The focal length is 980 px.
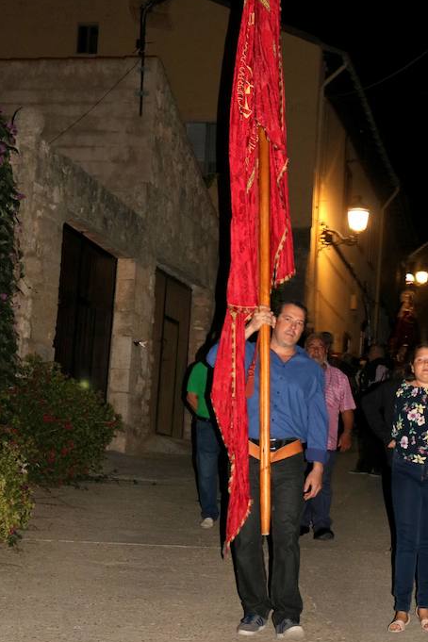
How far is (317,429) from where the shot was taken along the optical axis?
554 cm

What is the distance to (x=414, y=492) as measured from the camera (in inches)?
228

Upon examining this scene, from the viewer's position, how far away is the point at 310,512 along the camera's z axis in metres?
8.53

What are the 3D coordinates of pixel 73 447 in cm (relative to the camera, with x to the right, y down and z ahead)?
(-140, 125, 977)

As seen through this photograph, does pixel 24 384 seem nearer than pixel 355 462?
Yes

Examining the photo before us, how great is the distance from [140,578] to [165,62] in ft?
54.6

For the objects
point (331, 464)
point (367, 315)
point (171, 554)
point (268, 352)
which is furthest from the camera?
point (367, 315)

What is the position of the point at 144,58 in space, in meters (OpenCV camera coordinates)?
(-0.98, -3.70, 13.82)

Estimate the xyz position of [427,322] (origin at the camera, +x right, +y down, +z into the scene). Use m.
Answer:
(11.62, 0.10, 53.17)

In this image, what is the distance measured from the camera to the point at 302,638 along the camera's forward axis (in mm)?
5272

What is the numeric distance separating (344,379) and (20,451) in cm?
297

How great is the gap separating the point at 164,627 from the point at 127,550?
209cm

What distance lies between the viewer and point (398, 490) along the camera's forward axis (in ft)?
19.1

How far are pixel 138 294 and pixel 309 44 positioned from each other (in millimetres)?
9941

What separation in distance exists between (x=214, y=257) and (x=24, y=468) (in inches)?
381

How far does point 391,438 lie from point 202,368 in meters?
3.20

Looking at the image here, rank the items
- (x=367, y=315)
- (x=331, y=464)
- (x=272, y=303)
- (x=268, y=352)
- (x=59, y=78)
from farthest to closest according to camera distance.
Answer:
(x=367, y=315) → (x=272, y=303) → (x=59, y=78) → (x=331, y=464) → (x=268, y=352)

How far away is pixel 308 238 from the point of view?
21.2 m

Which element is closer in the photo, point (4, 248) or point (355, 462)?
point (4, 248)

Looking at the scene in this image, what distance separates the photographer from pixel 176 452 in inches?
571

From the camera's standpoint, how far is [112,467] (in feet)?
38.9

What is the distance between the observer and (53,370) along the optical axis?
10555 millimetres

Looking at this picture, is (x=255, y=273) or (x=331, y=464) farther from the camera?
(x=331, y=464)
